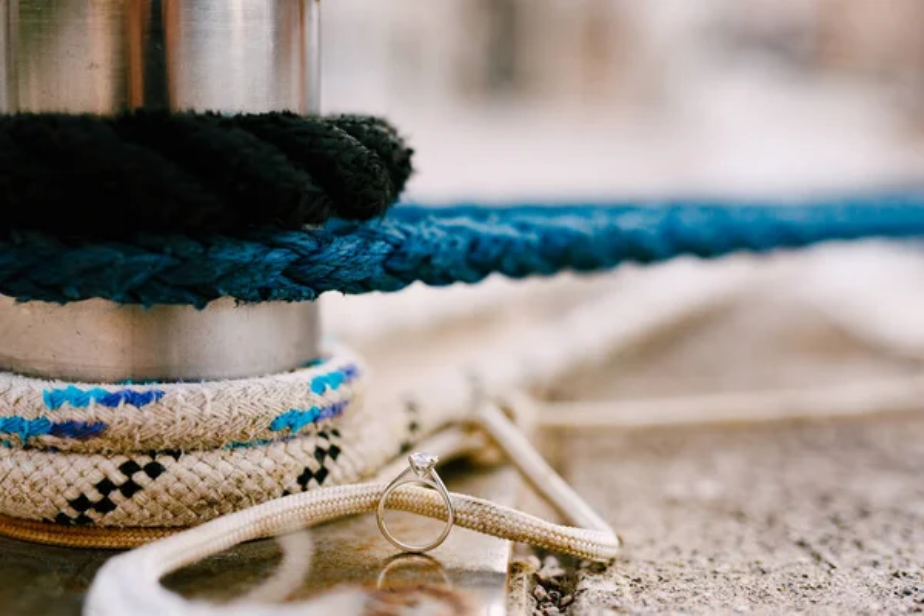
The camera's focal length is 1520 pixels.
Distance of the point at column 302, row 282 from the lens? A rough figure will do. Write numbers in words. forty centimetres
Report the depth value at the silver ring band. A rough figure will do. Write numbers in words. thirty-nine centimetres
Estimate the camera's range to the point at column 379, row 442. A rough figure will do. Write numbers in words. forty-five centimetres
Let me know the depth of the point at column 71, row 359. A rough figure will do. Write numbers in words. forty centimetres
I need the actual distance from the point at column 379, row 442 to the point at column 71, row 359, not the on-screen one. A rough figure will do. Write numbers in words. nine centimetres
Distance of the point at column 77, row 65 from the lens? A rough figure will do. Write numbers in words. thirty-eight centimetres
